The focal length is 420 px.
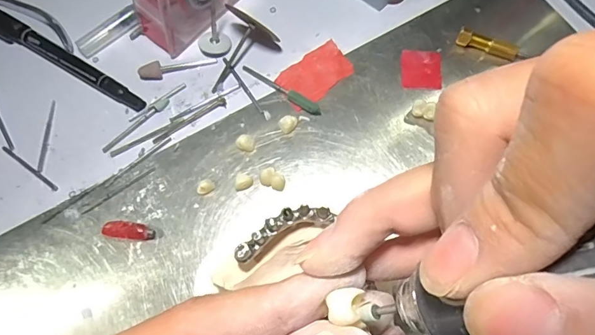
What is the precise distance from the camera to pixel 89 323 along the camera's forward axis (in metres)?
0.204

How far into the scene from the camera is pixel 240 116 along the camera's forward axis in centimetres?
24.0

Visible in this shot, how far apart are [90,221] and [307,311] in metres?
0.158

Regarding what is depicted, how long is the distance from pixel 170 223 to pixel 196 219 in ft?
0.045

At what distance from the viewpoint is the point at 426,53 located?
0.244 meters

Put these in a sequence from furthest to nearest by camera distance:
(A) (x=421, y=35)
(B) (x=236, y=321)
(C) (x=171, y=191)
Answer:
(A) (x=421, y=35), (C) (x=171, y=191), (B) (x=236, y=321)

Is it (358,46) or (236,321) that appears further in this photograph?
(358,46)

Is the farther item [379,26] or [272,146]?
[379,26]

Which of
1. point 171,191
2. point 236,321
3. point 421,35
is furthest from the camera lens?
point 421,35

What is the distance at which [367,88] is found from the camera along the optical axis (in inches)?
9.48

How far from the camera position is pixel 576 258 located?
73 millimetres

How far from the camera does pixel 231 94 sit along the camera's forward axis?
24.5 centimetres

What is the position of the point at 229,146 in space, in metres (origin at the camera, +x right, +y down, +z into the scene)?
(-0.038, -0.012, 0.234)

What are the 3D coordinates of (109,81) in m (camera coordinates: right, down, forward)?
(-0.109, -0.050, 0.246)

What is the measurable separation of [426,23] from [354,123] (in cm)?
8.0

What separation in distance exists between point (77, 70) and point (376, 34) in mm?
178

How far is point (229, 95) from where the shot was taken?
0.245 m

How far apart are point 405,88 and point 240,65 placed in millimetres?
97

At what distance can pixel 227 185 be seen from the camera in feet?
0.742

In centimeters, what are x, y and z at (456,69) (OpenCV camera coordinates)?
(9.1, -5.6, 24.1)

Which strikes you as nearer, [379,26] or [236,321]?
[236,321]

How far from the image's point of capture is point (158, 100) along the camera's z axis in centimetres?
24.5
